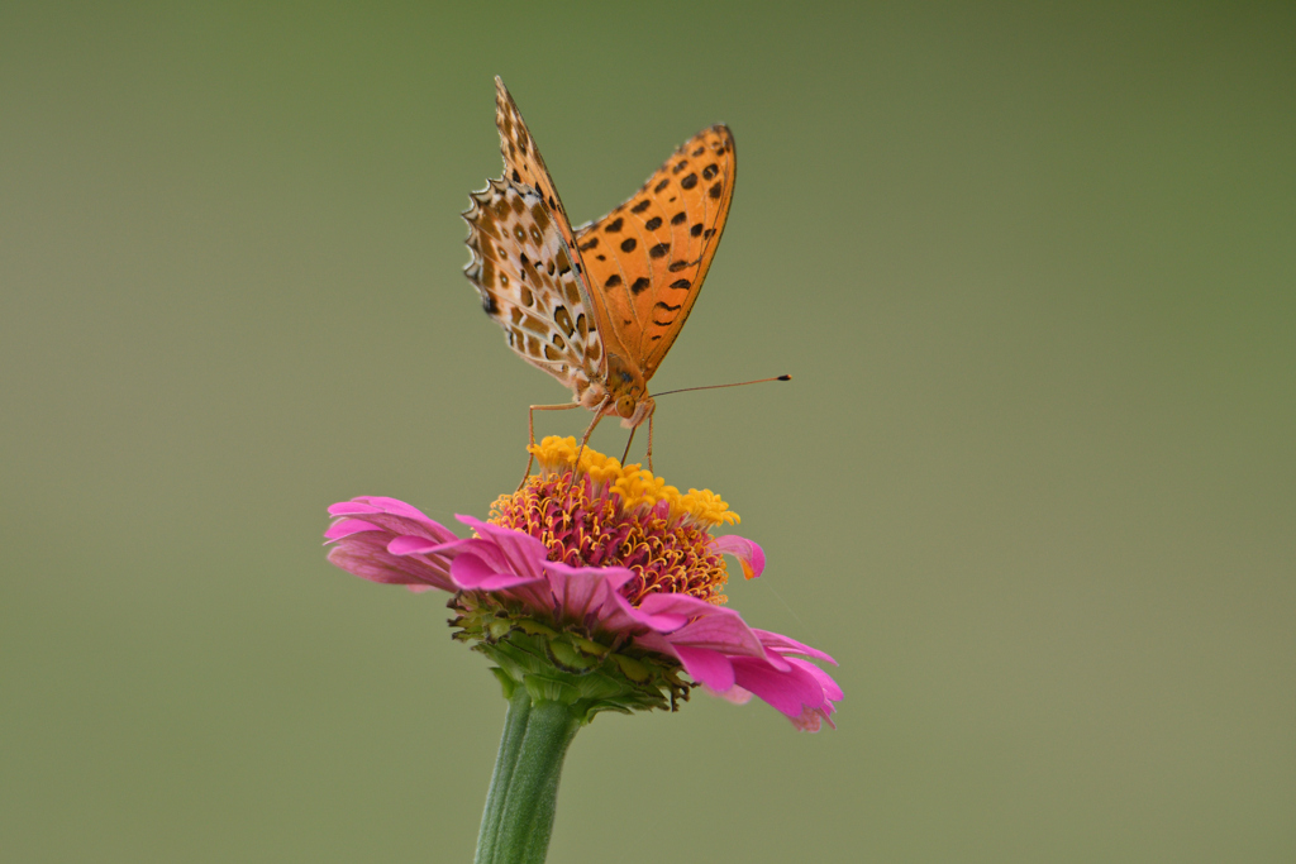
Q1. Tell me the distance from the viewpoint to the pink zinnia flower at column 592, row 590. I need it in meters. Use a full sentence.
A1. Relative to the camera, the pink zinnia flower at column 592, row 590 sits at a depth of 0.162 meters.

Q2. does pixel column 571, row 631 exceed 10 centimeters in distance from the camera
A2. yes

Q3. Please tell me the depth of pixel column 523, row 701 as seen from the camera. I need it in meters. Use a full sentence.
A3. The camera sees pixel column 523, row 701 at a depth of 0.171 meters.

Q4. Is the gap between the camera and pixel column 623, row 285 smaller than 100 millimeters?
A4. no

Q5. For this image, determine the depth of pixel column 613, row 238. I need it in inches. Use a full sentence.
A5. Looking through the camera, pixel column 613, row 238 is about 8.8 inches away.

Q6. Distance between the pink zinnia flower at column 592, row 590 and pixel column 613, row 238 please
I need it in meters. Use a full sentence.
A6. Measured point to point, the pink zinnia flower at column 592, row 590 and pixel column 613, row 238 are 0.081 meters apart.

